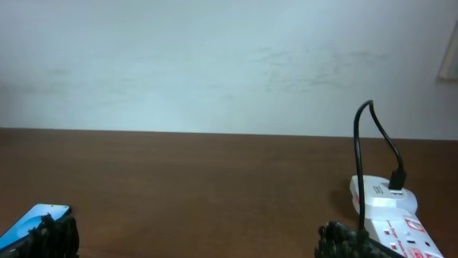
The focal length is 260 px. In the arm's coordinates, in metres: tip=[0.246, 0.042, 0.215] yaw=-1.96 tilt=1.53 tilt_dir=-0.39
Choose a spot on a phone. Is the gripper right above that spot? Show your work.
Phone: at (28, 221)
Going straight down, the gripper lands: below the picture
Error right in the picture ≈ -0.308 m
Error up in the picture ≈ 0.239 m
Picture right, in the arm's axes = (cos(yaw), sin(yaw)) = (cos(-1.96), sin(-1.96)) = (-0.379, -0.925)
Picture up, in the arm's axes = (-sin(yaw), cos(yaw)) = (0.925, -0.379)
Move = error right * picture right + error up * picture up = -0.308 * (-0.379, -0.925) + 0.239 * (0.925, -0.379) = (0.338, 0.194) m
New position = tip + move = (0.246, 0.042) + (0.338, 0.194) = (0.584, 0.236) m
Length of the move = sqrt(0.338^2 + 0.194^2) = 0.390 m
Lined up (within 0.02 m)? 0.390 >= 0.02, so no
